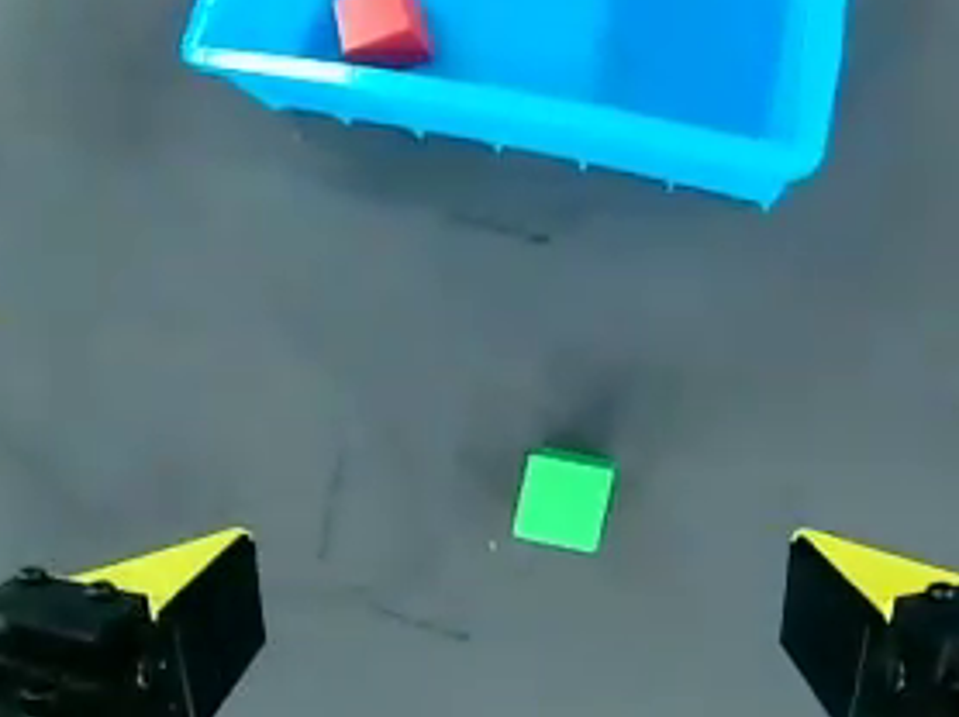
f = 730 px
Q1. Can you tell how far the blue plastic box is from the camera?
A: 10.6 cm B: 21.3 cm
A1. B: 21.3 cm

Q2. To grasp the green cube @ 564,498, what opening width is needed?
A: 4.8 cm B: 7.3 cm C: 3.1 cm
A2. C: 3.1 cm

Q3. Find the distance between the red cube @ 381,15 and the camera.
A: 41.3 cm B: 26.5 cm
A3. B: 26.5 cm

